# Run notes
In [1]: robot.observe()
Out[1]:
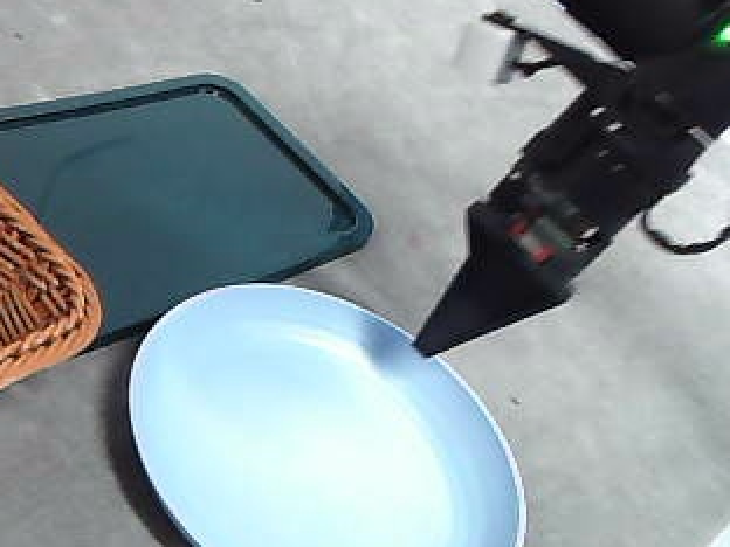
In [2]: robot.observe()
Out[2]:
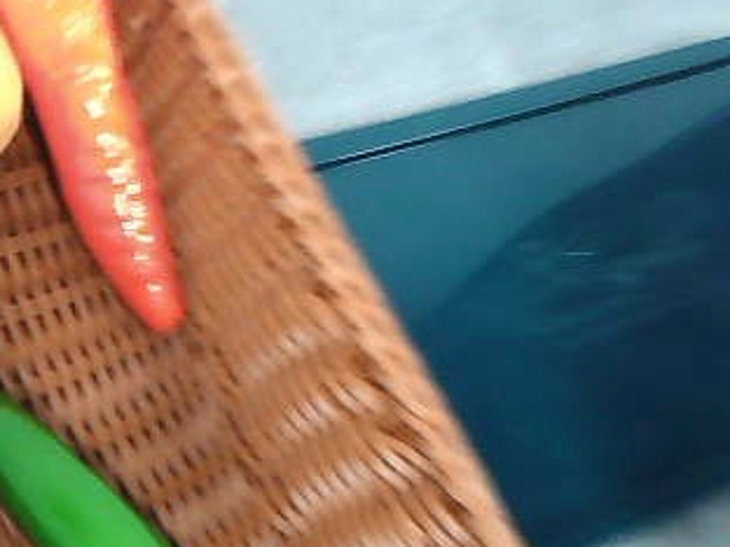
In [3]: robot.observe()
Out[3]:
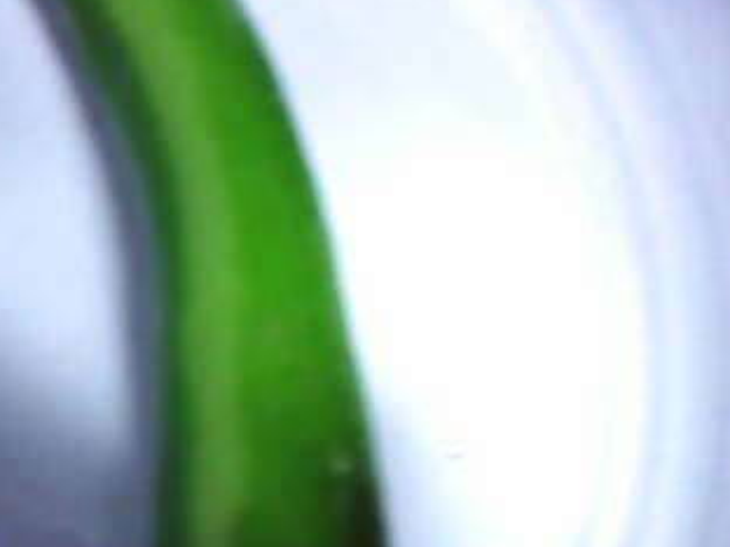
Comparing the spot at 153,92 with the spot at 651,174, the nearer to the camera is the spot at 153,92.
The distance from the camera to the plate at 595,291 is 208 mm.
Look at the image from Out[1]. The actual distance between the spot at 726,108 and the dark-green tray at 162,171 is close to 306 mm.
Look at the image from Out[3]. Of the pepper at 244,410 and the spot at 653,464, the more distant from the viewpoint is the spot at 653,464.
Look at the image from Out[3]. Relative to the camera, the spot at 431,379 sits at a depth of 203 mm.
